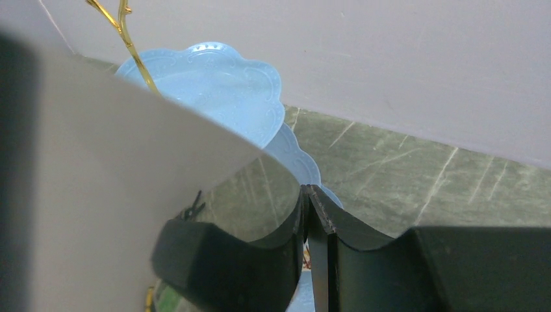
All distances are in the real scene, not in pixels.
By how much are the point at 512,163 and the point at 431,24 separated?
228 millimetres

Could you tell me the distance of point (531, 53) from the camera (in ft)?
0.946

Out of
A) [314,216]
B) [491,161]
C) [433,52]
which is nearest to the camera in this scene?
[314,216]

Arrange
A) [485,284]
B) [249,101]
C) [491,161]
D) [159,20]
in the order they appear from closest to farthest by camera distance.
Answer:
[485,284], [249,101], [491,161], [159,20]

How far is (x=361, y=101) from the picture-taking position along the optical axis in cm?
41.8

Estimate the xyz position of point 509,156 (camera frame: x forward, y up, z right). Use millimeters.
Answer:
(383, -2, 315)

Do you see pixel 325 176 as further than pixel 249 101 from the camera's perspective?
Yes

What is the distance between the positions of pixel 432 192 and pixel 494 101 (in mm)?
132

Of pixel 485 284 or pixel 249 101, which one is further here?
pixel 249 101

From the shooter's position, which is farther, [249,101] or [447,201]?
[447,201]

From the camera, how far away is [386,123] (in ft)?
1.407

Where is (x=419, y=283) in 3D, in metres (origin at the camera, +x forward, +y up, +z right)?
(0.036, -0.017, 0.018)

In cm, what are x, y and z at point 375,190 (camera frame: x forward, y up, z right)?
(37.2, -4.8, 12.6)

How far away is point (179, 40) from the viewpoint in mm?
479

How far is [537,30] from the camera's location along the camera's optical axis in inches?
10.76

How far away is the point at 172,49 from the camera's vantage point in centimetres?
49.9

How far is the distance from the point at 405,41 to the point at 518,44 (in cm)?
10.9

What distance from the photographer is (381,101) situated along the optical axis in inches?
15.96

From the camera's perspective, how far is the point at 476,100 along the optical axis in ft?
1.141

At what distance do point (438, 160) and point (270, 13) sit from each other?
30.6 cm

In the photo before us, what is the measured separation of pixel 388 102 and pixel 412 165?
95 millimetres

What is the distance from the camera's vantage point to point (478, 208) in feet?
1.137

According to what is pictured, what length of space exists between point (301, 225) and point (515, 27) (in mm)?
325
